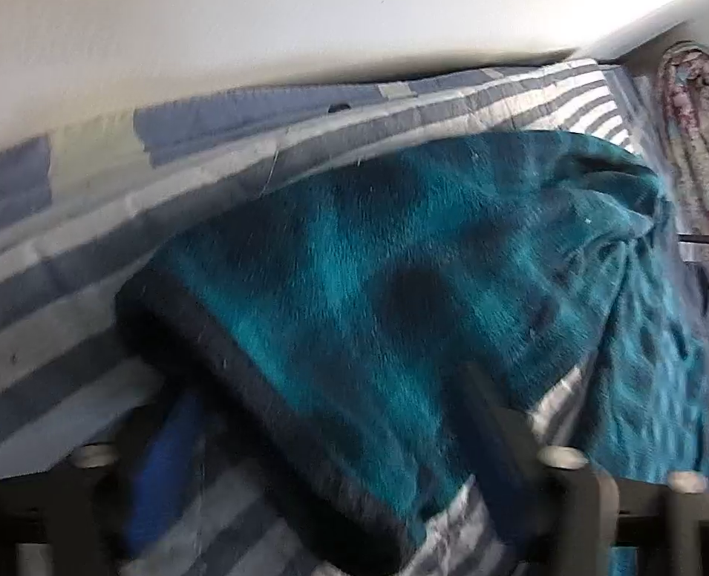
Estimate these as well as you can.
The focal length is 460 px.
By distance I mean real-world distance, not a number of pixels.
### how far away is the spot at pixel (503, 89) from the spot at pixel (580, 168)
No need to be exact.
The distance is about 0.08 m.

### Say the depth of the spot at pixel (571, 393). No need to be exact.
0.24 m or so.

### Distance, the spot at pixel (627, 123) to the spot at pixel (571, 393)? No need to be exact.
Estimated: 0.70 m.

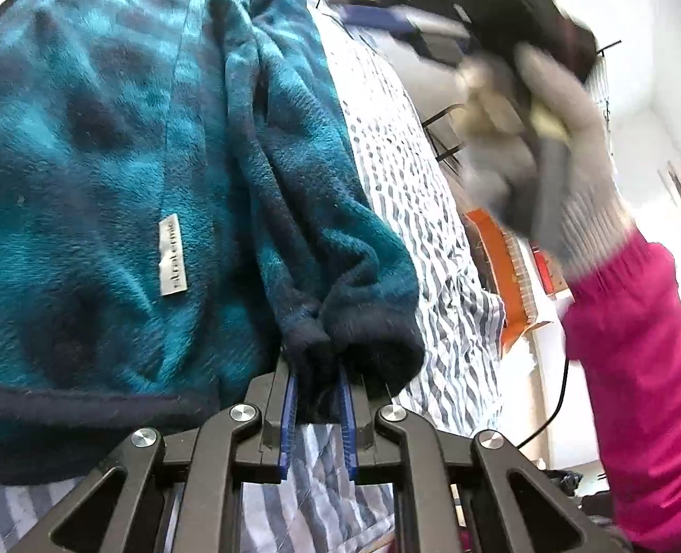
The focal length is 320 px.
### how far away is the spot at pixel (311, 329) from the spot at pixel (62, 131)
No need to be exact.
The distance is about 0.13 m.

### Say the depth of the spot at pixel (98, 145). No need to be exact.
0.10 m or so.

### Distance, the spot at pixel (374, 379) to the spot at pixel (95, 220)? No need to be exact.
Estimated: 0.11 m.

